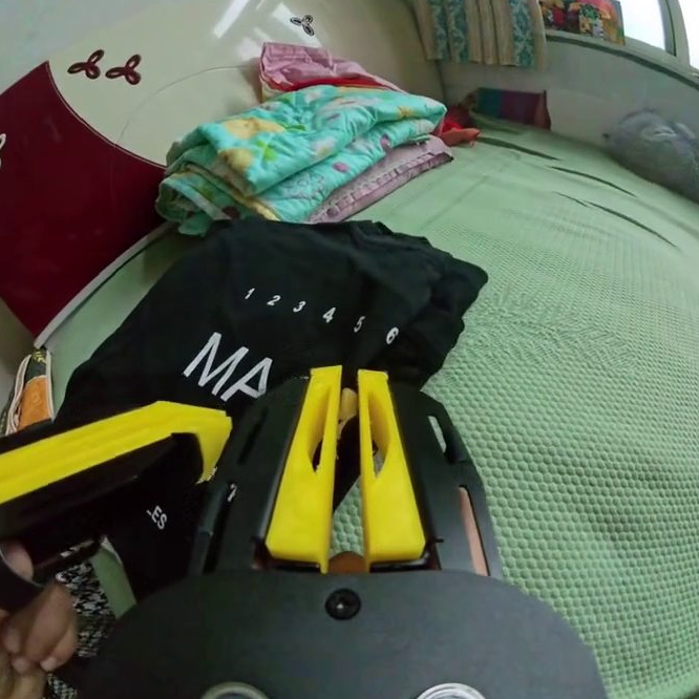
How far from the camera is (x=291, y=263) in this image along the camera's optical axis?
25.6 centimetres

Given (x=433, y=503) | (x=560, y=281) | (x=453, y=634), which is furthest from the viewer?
(x=560, y=281)

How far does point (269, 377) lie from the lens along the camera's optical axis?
199 mm

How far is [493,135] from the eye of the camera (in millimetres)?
741

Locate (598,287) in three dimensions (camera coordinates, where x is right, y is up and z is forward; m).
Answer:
(0.296, 0.083, 0.273)

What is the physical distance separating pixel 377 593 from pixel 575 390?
0.787 feet

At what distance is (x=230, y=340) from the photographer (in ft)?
0.725

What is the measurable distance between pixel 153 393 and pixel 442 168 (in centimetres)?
70.7

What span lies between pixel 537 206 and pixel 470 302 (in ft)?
1.196

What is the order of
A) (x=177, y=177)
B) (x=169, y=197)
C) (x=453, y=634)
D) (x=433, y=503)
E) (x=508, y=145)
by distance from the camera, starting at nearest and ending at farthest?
(x=453, y=634), (x=433, y=503), (x=177, y=177), (x=169, y=197), (x=508, y=145)

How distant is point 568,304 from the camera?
0.261 metres

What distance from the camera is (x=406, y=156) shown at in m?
0.540

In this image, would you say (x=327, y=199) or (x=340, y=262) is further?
(x=327, y=199)

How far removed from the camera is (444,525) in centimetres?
5.9

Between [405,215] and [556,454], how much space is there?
0.417 m

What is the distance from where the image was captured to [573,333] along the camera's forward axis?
23.6cm

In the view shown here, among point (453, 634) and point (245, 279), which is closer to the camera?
point (453, 634)

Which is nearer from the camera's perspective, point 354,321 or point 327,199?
point 354,321

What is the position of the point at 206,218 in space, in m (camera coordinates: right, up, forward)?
(-0.225, 0.211, 0.412)

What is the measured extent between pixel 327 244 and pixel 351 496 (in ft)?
0.712

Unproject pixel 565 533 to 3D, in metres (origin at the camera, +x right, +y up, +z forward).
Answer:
(0.143, -0.116, 0.135)

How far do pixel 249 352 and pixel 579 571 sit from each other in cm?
28.0

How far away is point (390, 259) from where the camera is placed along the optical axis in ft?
0.842
